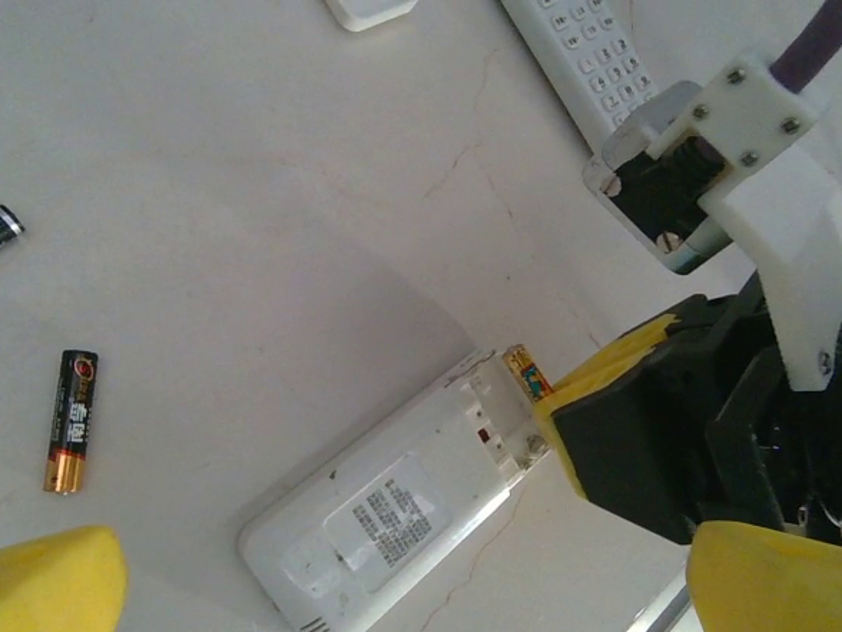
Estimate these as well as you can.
Q: Work out whether, in its camera frame, the gripper shifts up or down to point straight at the white remote at pixel 590,63.
A: up
Q: fingertips to the battery at pixel 72,416, forward component along the gripper's pointing direction only (mm)? No need to be exact.
A: roughly 73 mm
Q: Looking down from my wrist, is the battery at pixel 72,416 off to my left?
A: yes
Q: Give me the side offset to the white remote at pixel 590,63, measured from the fingertips. Report lengths in mm. No need to be exact.
A: 89 mm right
Q: What's the depth of the white remote at pixel 590,63 in this frame (mm)? No need to be exact.
A: roughly 265 mm
